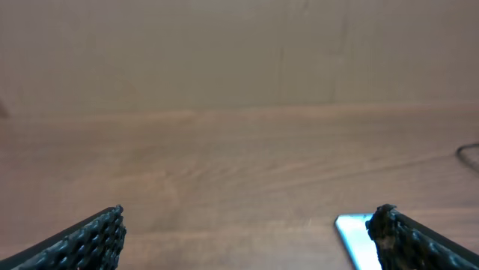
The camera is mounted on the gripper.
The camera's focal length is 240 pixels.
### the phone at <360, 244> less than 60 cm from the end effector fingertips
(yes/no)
yes

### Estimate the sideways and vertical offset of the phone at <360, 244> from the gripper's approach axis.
13.7 cm to the right / 15.9 cm down

